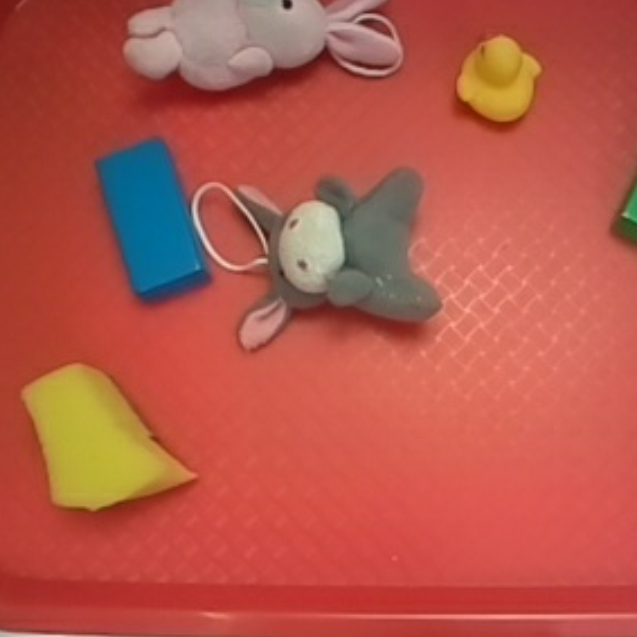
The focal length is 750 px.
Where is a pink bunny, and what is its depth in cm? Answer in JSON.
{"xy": [232, 30], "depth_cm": 35.2}
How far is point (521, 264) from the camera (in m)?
0.359
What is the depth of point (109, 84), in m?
0.367
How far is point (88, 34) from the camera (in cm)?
37.0
